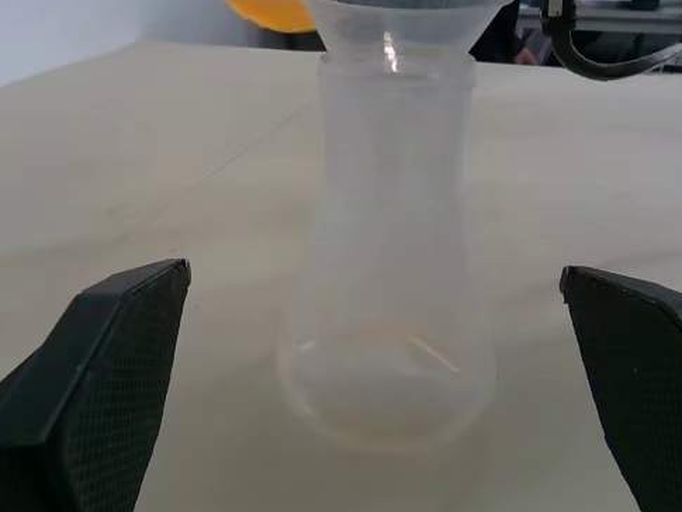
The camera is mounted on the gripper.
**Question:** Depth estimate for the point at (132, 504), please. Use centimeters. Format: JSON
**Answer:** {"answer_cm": 7.5}

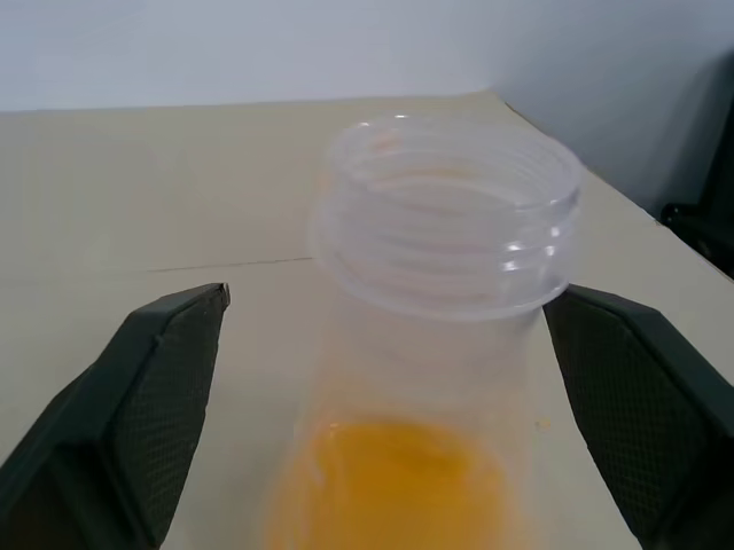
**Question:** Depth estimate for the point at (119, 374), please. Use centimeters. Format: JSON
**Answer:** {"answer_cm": 6.1}

